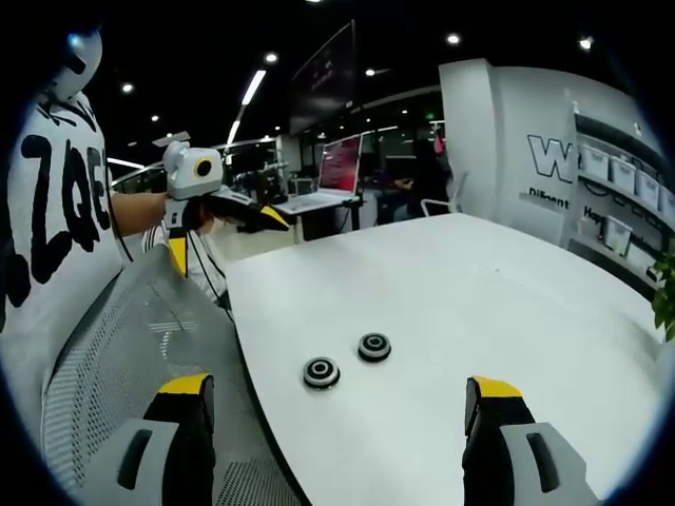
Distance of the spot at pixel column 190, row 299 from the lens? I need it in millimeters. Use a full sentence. The estimated depth of the spot at pixel column 190, row 299 from the camera is 271 millimeters.
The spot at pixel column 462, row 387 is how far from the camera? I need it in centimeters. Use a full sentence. Looking through the camera, the spot at pixel column 462, row 387 is about 21.6 centimeters away.
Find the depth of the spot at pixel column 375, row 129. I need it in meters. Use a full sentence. The distance between the lens and the spot at pixel column 375, row 129 is 3.476 meters.
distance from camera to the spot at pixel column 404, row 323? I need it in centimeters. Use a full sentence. Relative to the camera, the spot at pixel column 404, row 323 sits at a depth of 33.7 centimeters.
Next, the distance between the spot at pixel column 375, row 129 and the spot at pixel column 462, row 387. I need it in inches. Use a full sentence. The distance from the spot at pixel column 375, row 129 to the spot at pixel column 462, row 387 is 167.8 inches.
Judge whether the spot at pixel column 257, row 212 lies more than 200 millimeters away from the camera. yes
